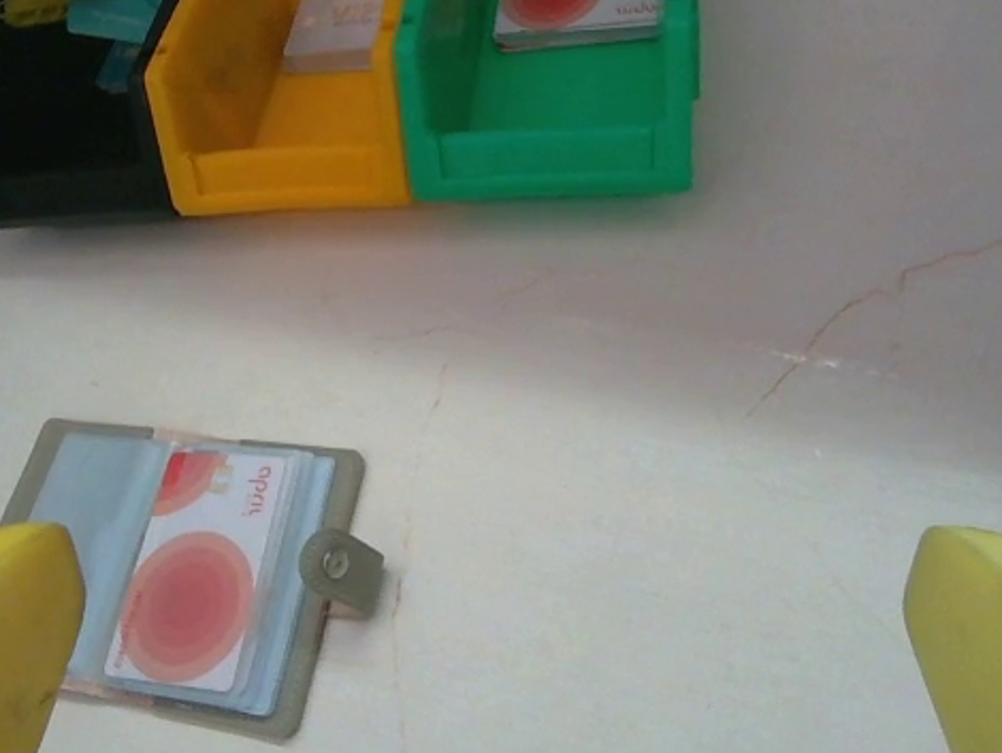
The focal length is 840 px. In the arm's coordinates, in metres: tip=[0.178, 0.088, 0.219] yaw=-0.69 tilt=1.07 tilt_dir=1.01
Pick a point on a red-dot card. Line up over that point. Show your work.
Red-dot card: at (190, 600)
Where the gripper would land: (641, 732)
Error right in the picture ≈ -0.163 m
Error up in the picture ≈ 0.045 m
Picture right, in the arm's axes = (cos(yaw), sin(yaw)) = (cos(-0.69), sin(-0.69)) = (0.771, -0.637)
Picture up, in the arm's axes = (-sin(yaw), cos(yaw)) = (0.637, 0.771)
Move = error right * picture right + error up * picture up = -0.163 * (0.771, -0.637) + 0.045 * (0.637, 0.771) = (-0.097, 0.139) m
New position = tip + move = (0.178, 0.088) + (-0.097, 0.139) = (0.081, 0.227) m
Length of the move = sqrt((-0.097)^2 + 0.139^2) = 0.169 m
Lined up to begin with (within 0.02 m)? 0.169 >= 0.02, so no
